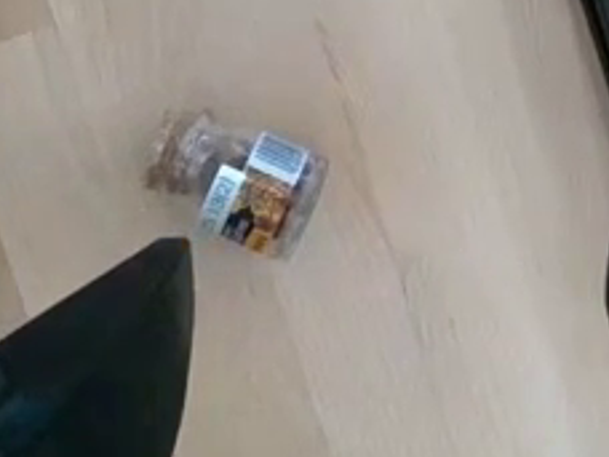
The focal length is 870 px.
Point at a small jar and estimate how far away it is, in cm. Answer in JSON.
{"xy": [252, 175], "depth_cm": 29.7}
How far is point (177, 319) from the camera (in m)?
0.102
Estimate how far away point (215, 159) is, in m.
0.299
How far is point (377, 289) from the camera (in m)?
0.340
